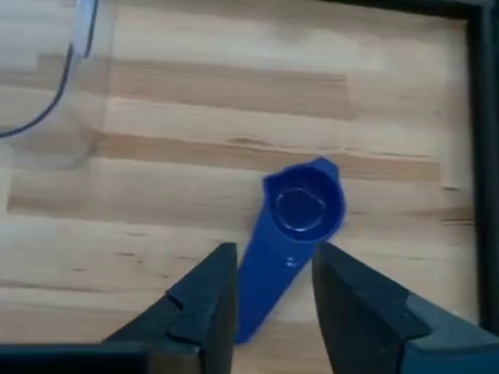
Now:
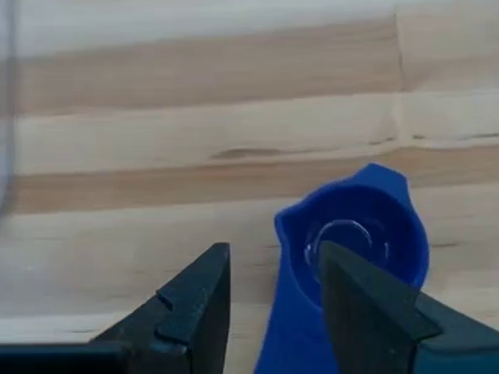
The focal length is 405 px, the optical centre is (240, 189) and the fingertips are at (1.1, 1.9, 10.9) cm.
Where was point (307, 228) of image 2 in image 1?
[279, 189]
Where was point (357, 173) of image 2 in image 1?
[313, 160]
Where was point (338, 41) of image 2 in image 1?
[311, 84]
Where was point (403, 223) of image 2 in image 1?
[334, 196]
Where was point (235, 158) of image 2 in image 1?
[240, 143]
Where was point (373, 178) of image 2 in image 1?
[322, 165]
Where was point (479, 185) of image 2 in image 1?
[380, 181]
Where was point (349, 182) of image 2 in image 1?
[308, 165]
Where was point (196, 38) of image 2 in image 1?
[225, 66]
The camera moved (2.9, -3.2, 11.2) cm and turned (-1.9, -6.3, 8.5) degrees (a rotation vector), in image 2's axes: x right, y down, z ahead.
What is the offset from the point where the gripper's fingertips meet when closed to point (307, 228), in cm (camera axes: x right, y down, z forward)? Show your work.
Same point in image 1: (279, 189)
Lens distortion: small
Corrected for the turn = (279, 189) rotated by (1.9, 6.3, -8.5) degrees = (323, 166)
Disparity in y = 166 - 228 = -62 px
Pixels from centre = 166 - 189 = -23 px
Depth = (focal length * move down - pixels from centre * move ahead) / disparity = (405 * (-3.2) - (-23) * 11.2) / (-62) = (-1296 - (-257.6)) / (-62) = -1038.4 / (-62) = 16.7 cm
Right of the camera = (x - centre x) * depth / focal length = (307 - 240) * 16.7 / 405 = 2.8 cm
Down from the camera = (y - centre y) * depth / focal length = (228 - 189) * 16.7 / 405 = 1.6 cm
Offset = (right, down, depth) - fingertips = (2.8, 1.6, 16.7) - (1.1, 1.9, 10.9) = (1.7, -0.3, 5.8) cm
Is that point where the fingertips would close? no
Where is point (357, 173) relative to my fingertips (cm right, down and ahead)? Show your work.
Same point in image 1: (313, 160)
Lens distortion: too large to triangulate
Depth: about 16.9 cm
Right of the camera = (x - centre x) * depth / focal length = (357 - 240) * 16.9 / 405 = 4.9 cm
Down from the camera = (y - centre y) * depth / focal length = (173 - 189) * 16.9 / 405 = -0.7 cm
Offset = (right, down, depth) - fingertips = (4.9, -0.7, 16.9) - (1.1, 1.9, 10.9) = (3.8, -2.6, 6.0) cm
Is that point where the fingertips would close? no
